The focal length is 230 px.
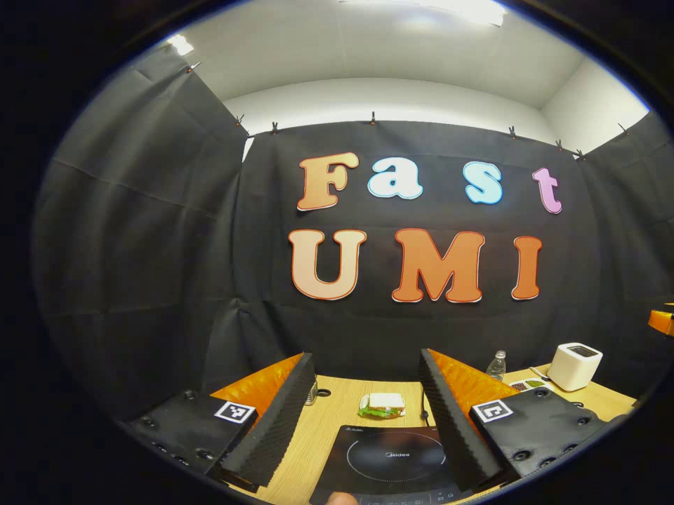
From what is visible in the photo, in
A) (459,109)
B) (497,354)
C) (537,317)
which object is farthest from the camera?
(459,109)

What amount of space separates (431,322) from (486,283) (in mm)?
286

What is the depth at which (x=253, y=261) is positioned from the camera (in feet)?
3.059

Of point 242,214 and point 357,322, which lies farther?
point 242,214

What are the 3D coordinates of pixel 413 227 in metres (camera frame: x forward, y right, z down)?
(0.820, 0.293, -0.110)

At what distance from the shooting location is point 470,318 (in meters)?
0.733

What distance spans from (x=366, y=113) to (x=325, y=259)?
2.941 ft

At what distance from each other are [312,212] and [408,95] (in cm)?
91.6

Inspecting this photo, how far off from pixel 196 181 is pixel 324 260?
2.040 feet

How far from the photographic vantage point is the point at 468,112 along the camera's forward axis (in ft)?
2.730

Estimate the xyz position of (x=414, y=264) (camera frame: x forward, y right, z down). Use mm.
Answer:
(797, 287, 49)

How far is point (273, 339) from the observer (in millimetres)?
903

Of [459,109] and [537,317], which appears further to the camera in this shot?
[459,109]

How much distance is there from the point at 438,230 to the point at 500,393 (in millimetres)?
821

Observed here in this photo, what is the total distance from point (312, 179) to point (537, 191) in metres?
1.079

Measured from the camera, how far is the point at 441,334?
748 mm

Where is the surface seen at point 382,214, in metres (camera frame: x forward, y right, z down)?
(0.858, 0.176, -0.168)

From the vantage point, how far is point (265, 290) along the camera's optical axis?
93.1cm

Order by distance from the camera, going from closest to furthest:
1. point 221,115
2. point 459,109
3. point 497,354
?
point 497,354
point 221,115
point 459,109

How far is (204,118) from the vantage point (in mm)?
636

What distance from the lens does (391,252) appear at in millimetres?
826

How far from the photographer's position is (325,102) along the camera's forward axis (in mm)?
993
